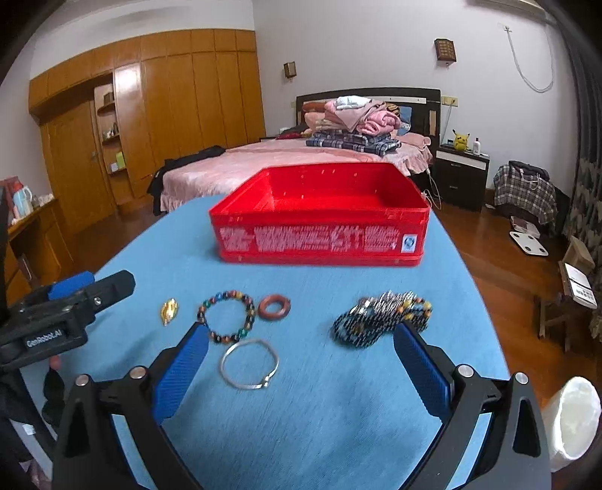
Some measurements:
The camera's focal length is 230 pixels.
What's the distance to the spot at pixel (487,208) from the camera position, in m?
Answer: about 1.544 m
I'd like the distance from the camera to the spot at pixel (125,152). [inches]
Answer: about 80.9 in
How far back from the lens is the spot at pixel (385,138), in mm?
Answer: about 1223 mm
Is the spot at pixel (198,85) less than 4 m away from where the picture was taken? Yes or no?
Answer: yes
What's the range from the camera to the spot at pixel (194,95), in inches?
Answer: about 92.9 in
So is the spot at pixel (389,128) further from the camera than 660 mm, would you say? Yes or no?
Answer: yes
